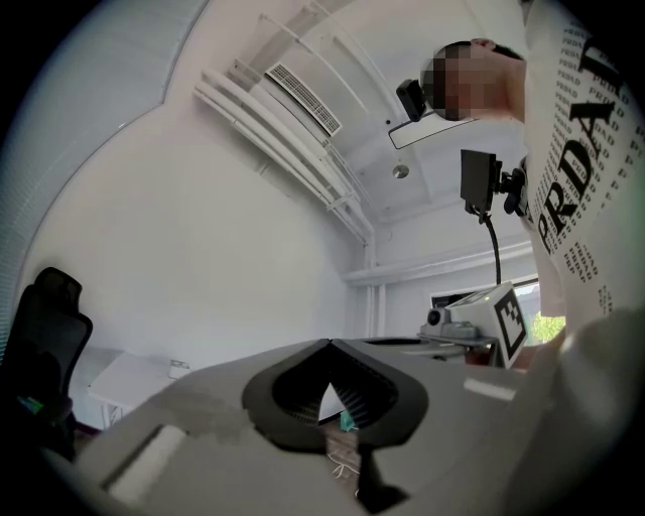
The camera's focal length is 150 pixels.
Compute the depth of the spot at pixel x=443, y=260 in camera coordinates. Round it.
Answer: About 145 centimetres
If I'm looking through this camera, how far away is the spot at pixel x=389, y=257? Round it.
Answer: About 231 centimetres
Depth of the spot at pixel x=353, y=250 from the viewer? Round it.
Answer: About 277 centimetres
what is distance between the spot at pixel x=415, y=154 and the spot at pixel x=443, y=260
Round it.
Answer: About 147 centimetres
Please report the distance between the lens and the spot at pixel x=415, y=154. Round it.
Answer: About 167 centimetres
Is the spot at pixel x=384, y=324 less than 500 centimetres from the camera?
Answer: Yes
